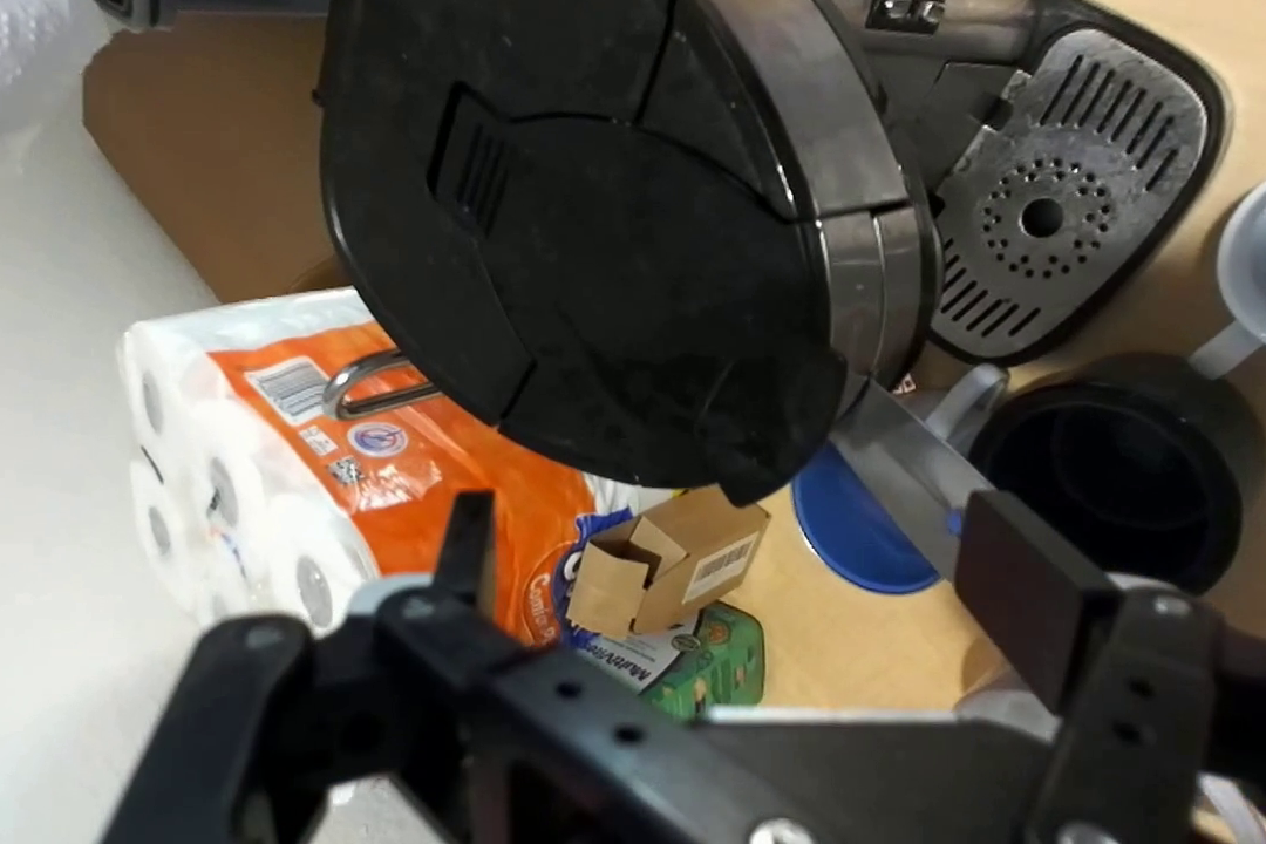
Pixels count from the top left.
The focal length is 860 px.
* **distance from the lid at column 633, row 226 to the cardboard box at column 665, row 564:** 36.2 cm
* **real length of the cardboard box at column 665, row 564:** 15.1 cm
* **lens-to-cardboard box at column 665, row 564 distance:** 54.1 cm
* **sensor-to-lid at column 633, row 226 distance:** 20.9 cm
